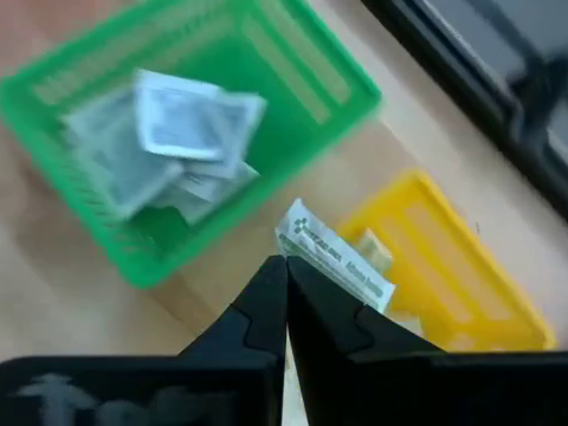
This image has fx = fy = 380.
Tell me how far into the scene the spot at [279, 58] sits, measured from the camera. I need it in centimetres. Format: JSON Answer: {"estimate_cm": 23.3}
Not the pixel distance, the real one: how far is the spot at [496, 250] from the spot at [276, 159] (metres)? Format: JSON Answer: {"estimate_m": 0.157}
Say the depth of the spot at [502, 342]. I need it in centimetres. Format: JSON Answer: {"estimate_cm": 21.4}
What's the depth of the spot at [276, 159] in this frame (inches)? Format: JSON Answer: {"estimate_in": 9.4}
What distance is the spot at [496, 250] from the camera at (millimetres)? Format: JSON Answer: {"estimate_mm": 263}
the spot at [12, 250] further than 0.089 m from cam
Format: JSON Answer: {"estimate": true}
